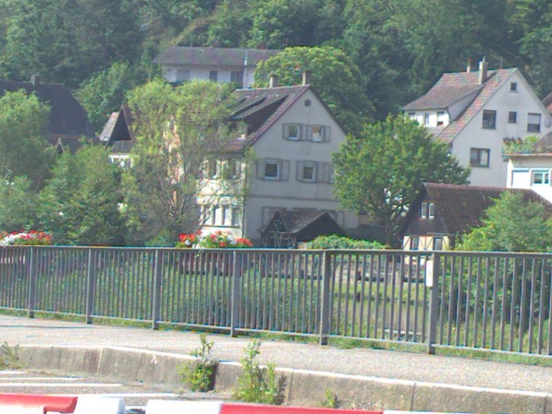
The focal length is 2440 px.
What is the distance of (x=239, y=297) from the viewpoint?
25288mm

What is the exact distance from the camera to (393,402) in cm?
1690

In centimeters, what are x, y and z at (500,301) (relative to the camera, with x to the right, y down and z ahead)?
(185, 78, 2007)

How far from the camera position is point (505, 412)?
16.0 metres

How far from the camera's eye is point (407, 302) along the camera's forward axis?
21.8 m

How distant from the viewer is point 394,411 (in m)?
16.7

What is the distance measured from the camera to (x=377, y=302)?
73.4 ft

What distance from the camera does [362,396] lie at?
17.1m

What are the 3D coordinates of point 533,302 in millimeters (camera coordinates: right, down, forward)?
(2082, 766, 19702)

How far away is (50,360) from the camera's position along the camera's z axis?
22756 millimetres

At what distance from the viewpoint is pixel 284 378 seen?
58.5ft
